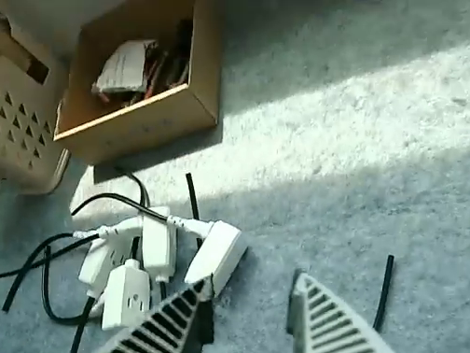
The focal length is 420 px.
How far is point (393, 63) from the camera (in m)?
0.301
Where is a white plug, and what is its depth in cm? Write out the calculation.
Position in the image: (126, 293)
Edge pixels: (103, 294), (149, 294)
Size in pixels = 149 − 103 = 46 px
Physical size ≈ 3.4 cm
Depth = focal length × physical size ÷ size in pixels = 420 × 3.4 ÷ 46 = 31.0 cm
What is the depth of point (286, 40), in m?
0.362
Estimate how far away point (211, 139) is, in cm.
36.4
